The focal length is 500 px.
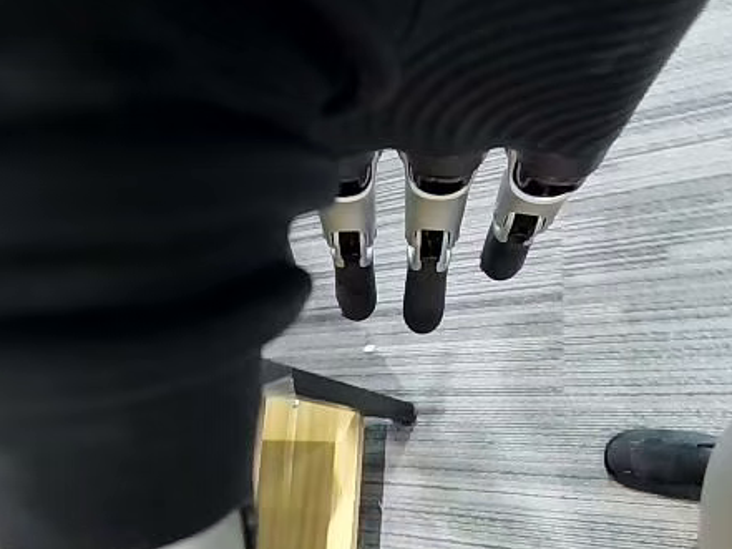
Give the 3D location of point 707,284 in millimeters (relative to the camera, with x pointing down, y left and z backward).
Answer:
(10, -355, -506)

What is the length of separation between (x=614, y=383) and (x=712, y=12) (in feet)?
1.465

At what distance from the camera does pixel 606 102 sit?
0.259 ft

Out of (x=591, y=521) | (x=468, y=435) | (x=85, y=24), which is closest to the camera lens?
(x=85, y=24)

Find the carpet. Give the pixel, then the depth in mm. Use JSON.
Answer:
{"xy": [621, 304], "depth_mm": 539}

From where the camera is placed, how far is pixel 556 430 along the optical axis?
0.528m

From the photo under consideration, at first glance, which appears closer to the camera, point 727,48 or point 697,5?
point 697,5

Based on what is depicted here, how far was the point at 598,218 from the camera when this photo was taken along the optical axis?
58.4 centimetres

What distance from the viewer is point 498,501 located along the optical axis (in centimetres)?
53.3

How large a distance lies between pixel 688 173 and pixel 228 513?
62.3cm

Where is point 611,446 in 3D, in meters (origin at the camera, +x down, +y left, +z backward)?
(0.178, -0.254, -0.487)

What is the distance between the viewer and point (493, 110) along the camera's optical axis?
0.077m

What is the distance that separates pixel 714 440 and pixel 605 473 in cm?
10.7

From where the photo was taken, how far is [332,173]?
77 millimetres

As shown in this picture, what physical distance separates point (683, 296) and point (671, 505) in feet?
0.706

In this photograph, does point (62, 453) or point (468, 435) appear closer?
point (62, 453)

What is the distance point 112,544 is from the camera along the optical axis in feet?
0.227

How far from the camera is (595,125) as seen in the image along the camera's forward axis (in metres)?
0.083
